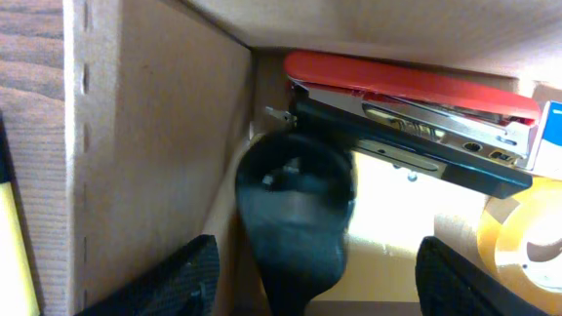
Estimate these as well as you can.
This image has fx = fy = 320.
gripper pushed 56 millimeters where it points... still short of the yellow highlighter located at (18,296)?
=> no
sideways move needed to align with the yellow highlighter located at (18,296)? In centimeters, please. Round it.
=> Estimate: 15 centimeters left.
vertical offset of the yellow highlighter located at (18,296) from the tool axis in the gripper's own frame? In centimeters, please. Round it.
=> Move the gripper 7 centimeters down.
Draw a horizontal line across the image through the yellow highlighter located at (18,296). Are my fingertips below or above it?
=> The fingertips appear above the yellow highlighter located at (18,296) in the image.
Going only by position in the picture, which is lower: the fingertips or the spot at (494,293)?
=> The spot at (494,293) is lower in the picture.
